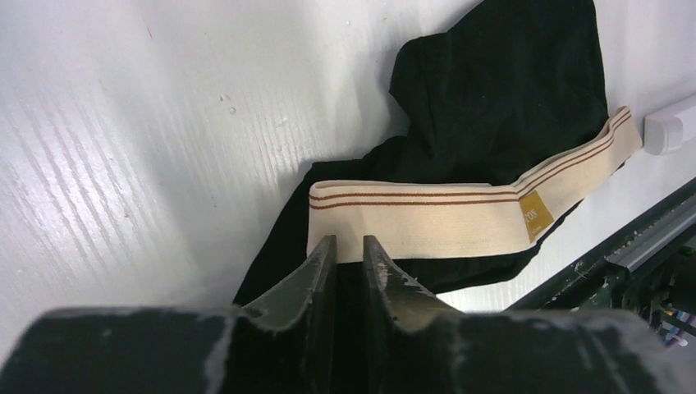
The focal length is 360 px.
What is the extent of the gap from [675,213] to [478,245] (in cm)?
37.1

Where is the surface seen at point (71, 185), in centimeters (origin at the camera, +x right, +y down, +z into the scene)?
(-9.9, -0.4, 12.3)

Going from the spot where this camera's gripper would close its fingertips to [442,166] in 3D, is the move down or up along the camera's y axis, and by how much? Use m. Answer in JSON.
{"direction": "up", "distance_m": 0.034}

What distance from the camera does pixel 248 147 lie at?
0.491ft

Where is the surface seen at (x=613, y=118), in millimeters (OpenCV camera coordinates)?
(192, -59, 259)

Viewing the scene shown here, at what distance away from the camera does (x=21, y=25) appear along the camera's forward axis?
11.0 cm

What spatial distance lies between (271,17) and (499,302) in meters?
0.235

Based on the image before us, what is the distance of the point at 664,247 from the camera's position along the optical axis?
0.368 m

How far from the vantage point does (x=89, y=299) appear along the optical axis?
0.133 metres

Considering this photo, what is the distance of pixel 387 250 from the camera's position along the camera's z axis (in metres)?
0.154

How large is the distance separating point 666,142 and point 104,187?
38.0cm

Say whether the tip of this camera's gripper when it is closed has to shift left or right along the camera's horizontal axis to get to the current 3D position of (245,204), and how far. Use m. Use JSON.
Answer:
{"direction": "left", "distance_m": 0.045}

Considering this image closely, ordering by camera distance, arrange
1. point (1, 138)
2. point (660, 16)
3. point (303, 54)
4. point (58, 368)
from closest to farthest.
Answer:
point (58, 368), point (1, 138), point (303, 54), point (660, 16)

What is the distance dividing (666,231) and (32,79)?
519 millimetres

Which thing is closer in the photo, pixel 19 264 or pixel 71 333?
pixel 71 333

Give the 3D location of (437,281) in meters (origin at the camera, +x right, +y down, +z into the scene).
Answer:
(0.039, 0.040, 0.168)

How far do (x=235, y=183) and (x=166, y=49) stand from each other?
0.184ft

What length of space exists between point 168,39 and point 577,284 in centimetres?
36.5

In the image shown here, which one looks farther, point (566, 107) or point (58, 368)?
point (566, 107)

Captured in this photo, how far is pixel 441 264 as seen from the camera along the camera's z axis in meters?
0.166

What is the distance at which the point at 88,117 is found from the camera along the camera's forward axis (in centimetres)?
12.2

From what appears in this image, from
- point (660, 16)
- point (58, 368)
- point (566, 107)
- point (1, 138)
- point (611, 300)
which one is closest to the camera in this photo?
point (58, 368)

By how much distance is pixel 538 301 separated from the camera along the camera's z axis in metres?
0.292

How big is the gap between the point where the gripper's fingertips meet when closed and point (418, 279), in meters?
0.039

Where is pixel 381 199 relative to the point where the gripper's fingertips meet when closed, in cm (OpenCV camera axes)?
(1.4, -1.8, 0.4)

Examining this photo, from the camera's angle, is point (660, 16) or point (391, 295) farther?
point (660, 16)

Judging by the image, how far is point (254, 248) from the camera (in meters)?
0.160
